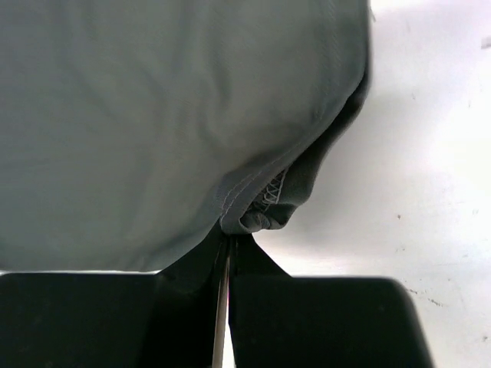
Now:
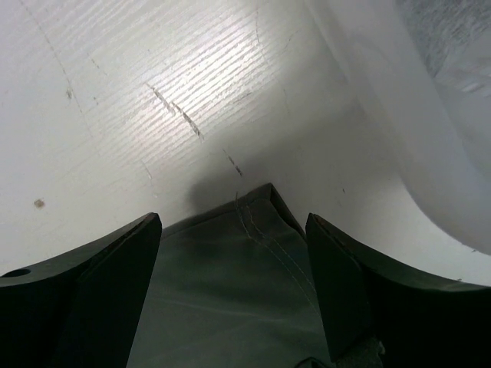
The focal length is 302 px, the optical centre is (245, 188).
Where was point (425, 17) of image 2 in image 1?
out of view
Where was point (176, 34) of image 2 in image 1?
out of view
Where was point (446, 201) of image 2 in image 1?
out of view
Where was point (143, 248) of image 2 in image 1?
on the gripper
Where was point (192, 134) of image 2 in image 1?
out of view
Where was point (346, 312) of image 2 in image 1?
on the gripper
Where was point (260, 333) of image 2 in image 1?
[208, 65]
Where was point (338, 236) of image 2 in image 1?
on the gripper
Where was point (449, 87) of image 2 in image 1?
out of view
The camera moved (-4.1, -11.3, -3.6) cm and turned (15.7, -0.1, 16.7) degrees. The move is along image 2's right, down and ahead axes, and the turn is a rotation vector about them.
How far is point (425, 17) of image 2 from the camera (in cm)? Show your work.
In image 1: out of view, so can't triangulate
Depth ~ 11.5 cm
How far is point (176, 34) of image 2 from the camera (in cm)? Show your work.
In image 1: out of view, so can't triangulate
Depth ~ 15.2 cm
